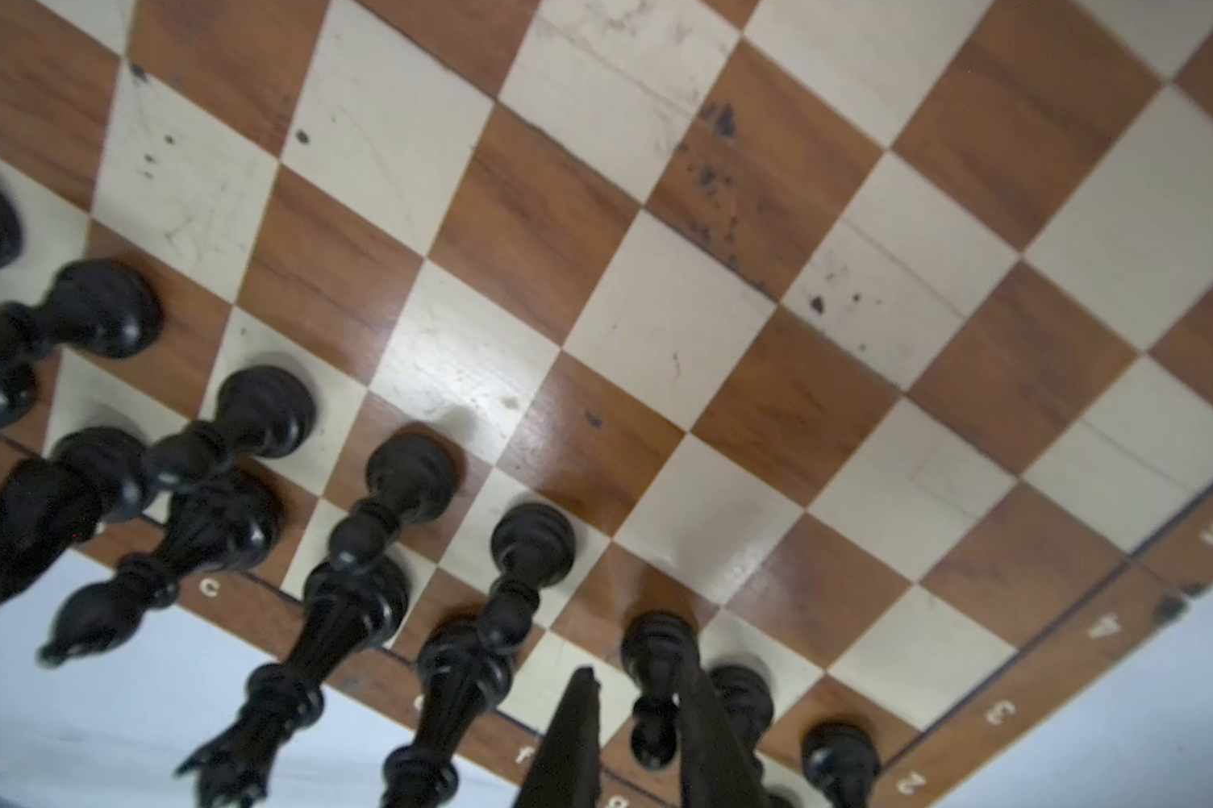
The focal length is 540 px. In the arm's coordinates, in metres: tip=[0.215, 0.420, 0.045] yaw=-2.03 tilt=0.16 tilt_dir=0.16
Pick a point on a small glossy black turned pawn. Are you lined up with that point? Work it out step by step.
Small glossy black turned pawn: at (839, 748)
Where the gripper would land: (627, 696)
Offset right in the image ≈ 0.042 m
Offset up in the image ≈ -0.022 m
Image right, in the arm's axes = (cos(yaw), sin(yaw)) = (cos(-2.03), sin(-2.03)) = (-0.443, -0.896)
Image up, in the arm's axes = (-sin(yaw), cos(yaw)) = (0.896, -0.443)
Move = offset right * image right + offset up * image up = 0.042 * (-0.443, -0.896) + (-0.022) * (0.896, -0.443) = (-0.038, -0.028) m
New position = tip + move = (0.215, 0.420) + (-0.038, -0.028) = (0.177, 0.392) m
Distance to move = sqrt((-0.038)^2 + (-0.028)^2) = 0.047 m
Lined up (within 0.02 m)? 0.047 >= 0.02, so no
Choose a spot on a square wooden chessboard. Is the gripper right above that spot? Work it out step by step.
Square wooden chessboard: at (892, 261)
Where the gripper would land: (627, 696)
Offset right in the image ≈ 0.039 m
Offset up in the image ≈ 0.068 m
Image right, in the arm's axes = (cos(yaw), sin(yaw)) = (cos(-2.03), sin(-2.03)) = (-0.443, -0.896)
Image up, in the arm's axes = (-sin(yaw), cos(yaw)) = (0.896, -0.443)
Move = offset right * image right + offset up * image up = 0.039 * (-0.443, -0.896) + 0.068 * (0.896, -0.443) = (0.044, -0.065) m
New position = tip + move = (0.215, 0.420) + (0.044, -0.065) = (0.259, 0.355) m
Distance to move = sqrt(0.044^2 + (-0.065)^2) = 0.078 m
Lined up (within 0.02 m)? 0.078 >= 0.02, so no
